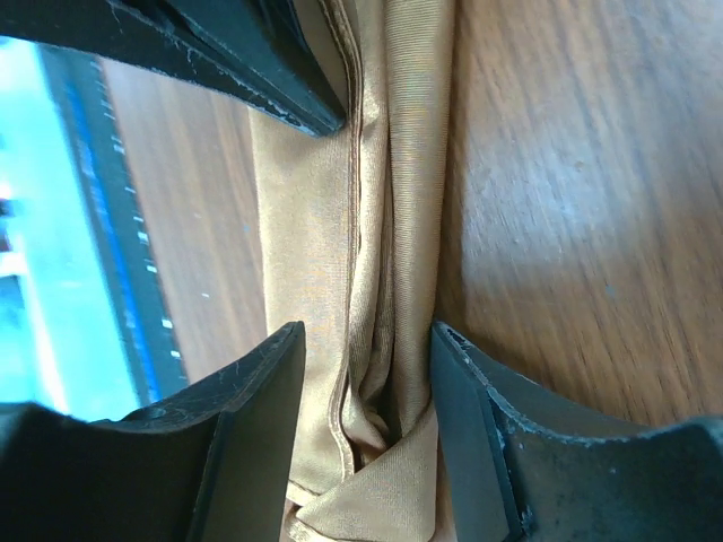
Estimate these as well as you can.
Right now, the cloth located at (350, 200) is 4.5cm from the gripper tips.
